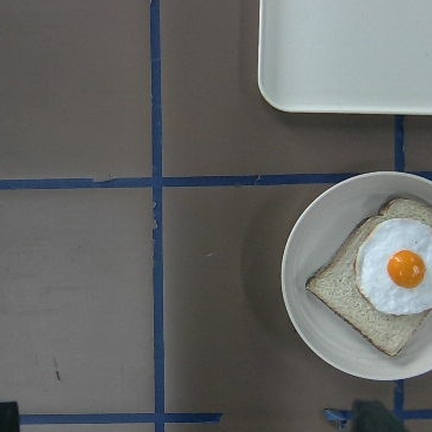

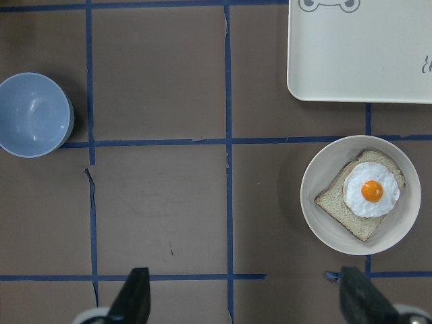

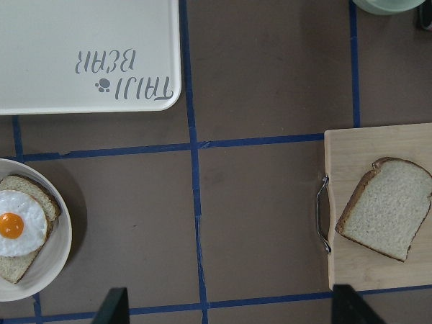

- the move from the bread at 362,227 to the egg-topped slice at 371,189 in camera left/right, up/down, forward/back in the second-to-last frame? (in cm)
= right 1.0, up 6.5, back 1.2
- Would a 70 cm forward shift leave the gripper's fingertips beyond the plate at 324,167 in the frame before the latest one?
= yep
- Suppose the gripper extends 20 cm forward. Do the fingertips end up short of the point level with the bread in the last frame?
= yep
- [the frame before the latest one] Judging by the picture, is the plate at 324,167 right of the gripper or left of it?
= right
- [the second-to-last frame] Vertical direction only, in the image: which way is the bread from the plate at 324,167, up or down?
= down
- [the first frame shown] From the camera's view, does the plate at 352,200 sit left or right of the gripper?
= right
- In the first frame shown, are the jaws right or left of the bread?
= left
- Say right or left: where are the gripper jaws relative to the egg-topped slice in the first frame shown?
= left
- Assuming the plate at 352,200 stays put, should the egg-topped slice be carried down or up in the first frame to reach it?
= up
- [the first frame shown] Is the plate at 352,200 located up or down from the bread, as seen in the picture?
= up
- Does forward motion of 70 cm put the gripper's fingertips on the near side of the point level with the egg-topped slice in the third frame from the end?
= nope
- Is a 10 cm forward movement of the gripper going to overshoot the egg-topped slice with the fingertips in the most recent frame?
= nope
